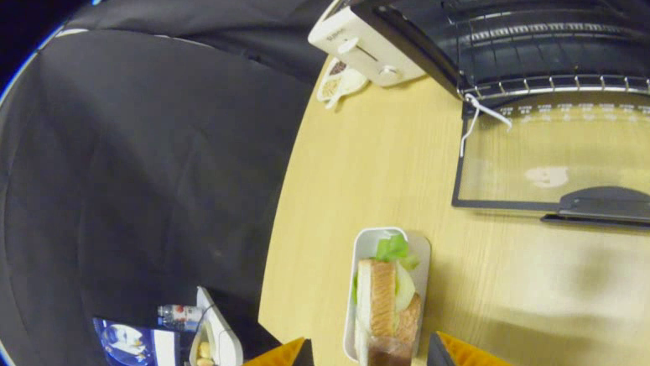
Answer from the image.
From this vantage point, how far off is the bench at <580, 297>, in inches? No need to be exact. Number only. 5
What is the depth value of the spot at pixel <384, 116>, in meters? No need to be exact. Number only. 0.39
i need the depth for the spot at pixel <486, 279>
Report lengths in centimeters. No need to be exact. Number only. 19
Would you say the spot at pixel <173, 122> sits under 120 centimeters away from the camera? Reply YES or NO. YES.
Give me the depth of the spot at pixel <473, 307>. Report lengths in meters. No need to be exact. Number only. 0.19
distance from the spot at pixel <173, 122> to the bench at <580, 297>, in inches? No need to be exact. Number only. 37
